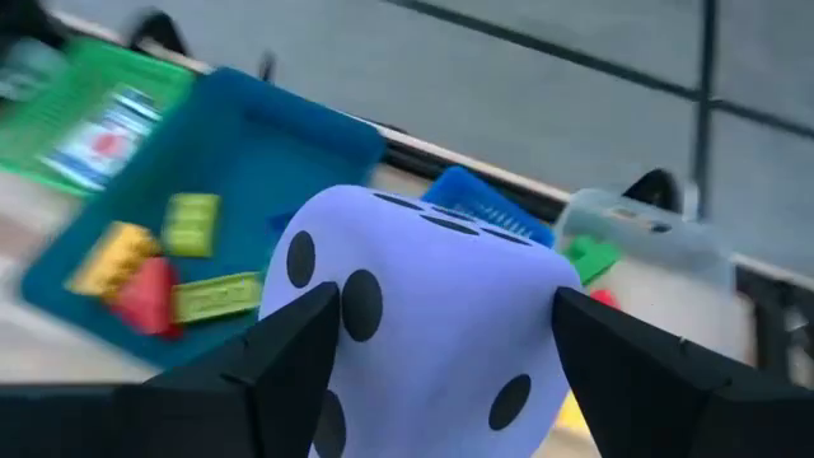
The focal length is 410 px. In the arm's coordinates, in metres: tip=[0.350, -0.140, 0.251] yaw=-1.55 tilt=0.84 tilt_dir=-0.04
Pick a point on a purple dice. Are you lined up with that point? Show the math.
Purple dice: at (448, 387)
Going straight down, the gripper lands at: (447, 300)
Offset right in the image ~ -0.002 m
Offset up in the image ~ -0.022 m
Image right, in the arm's axes = (cos(yaw), sin(yaw)) = (cos(-1.55), sin(-1.55)) = (0.021, -1.000)
Image up, in the arm's axes = (-sin(yaw), cos(yaw)) = (1.000, 0.021)
Move = offset right * image right + offset up * image up = -0.002 * (0.021, -1.000) + (-0.022) * (1.000, 0.021) = (-0.022, 0.002) m
Target = tip + move = (0.350, -0.140) + (-0.022, 0.002) = (0.328, -0.138) m
Length of the move = sqrt((-0.022)**2 + 0.002**2) = 0.022 m
Lined up (within 0.02 m)? 0.022 >= 0.02, so no
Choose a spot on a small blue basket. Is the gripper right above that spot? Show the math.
Small blue basket: at (459, 191)
Going straight down, the gripper lands at: (447, 300)
Offset right in the image ~ 0.052 m
Offset up in the image ~ 0.174 m
Image right, in the arm's axes = (cos(yaw), sin(yaw)) = (cos(-1.55), sin(-1.55)) = (0.021, -1.000)
Image up, in the arm's axes = (-sin(yaw), cos(yaw)) = (1.000, 0.021)
Move = offset right * image right + offset up * image up = 0.052 * (0.021, -1.000) + 0.174 * (1.000, 0.021) = (0.175, -0.048) m
Target = tip + move = (0.350, -0.140) + (0.175, -0.048) = (0.525, -0.188) m
Length of the move = sqrt(0.175**2 + (-0.048)**2) = 0.181 m
Lined up (within 0.02 m)? 0.181 >= 0.02, so no
